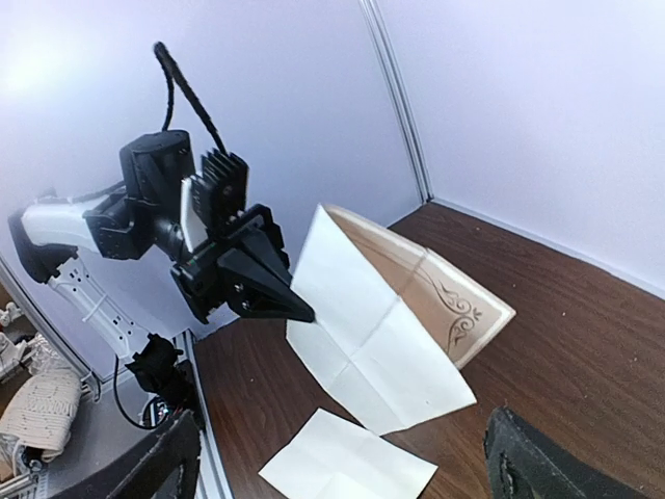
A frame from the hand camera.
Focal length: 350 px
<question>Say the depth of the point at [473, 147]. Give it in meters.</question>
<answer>0.712 meters</answer>
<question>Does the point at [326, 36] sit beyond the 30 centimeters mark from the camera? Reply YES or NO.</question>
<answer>YES</answer>
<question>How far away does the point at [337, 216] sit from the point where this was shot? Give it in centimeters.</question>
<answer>19.0 centimeters</answer>
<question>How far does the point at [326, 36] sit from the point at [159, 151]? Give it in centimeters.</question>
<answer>60.4 centimeters</answer>
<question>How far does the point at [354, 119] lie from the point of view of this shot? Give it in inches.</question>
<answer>31.7 inches</answer>
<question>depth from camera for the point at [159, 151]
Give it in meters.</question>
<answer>0.263 meters</answer>
